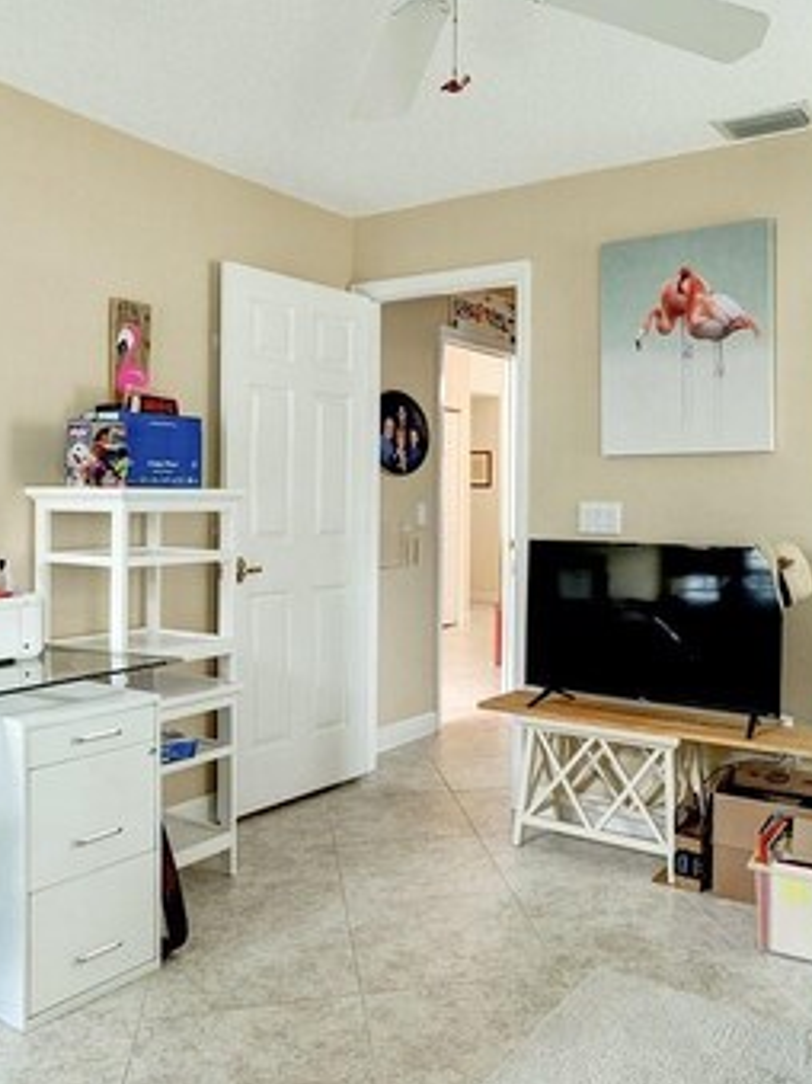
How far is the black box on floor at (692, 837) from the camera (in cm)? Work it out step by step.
Endpoints: (694, 795), (691, 888)
True size: about 30.4 cm
Size in pixels = sqrt((694 - 691)^2 + (888 - 795)^2) = 93 px
Focal length: about 950 px
Distance = focal length * true size / size in pixels = 950 * 30.4 / 93 = 310.5 cm
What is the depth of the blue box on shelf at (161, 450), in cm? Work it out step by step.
Endpoints: (125, 450), (204, 450)
True size: about 25.7 cm
Size in pixels = 204 - 125 = 79 px
Distance = focal length * true size / size in pixels = 950 * 25.7 / 79 = 309.1 cm
